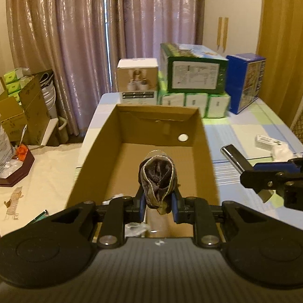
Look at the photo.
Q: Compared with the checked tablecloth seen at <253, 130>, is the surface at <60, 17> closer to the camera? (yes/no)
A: No.
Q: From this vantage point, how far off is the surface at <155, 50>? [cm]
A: Roughly 133 centimetres from the viewpoint.
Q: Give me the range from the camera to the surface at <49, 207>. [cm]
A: I'd say 63 centimetres.
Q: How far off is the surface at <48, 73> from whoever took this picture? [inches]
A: The camera is 46 inches from the surface at <48, 73>.
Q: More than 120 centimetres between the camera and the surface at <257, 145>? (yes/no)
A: No.
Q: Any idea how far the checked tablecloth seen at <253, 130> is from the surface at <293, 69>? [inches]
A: Around 25 inches.
